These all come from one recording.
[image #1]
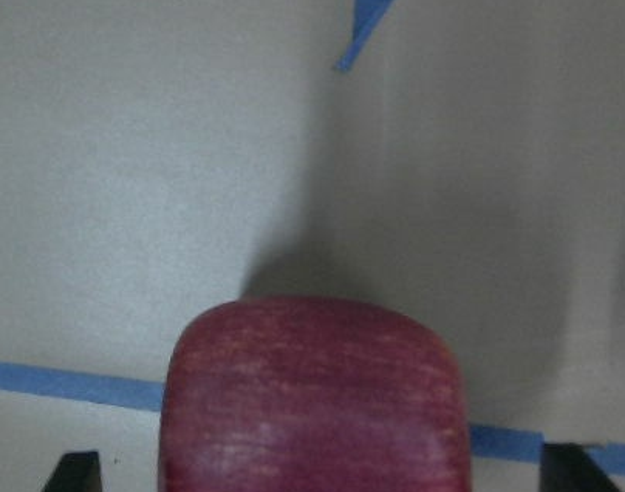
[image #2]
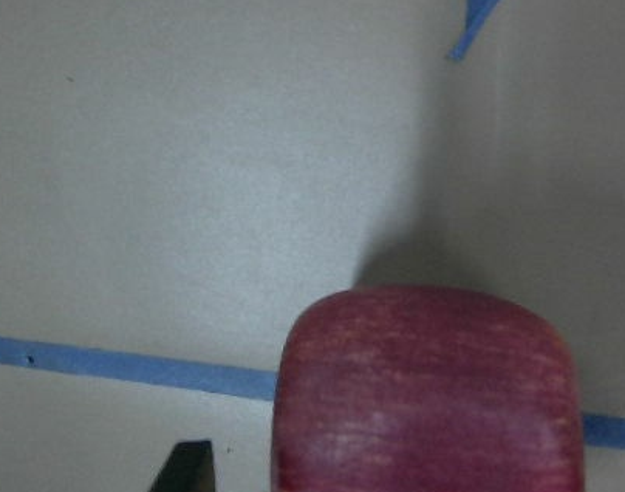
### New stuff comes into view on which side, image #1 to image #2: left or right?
Left

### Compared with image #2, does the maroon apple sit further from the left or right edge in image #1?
Right

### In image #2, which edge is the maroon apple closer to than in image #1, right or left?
Right

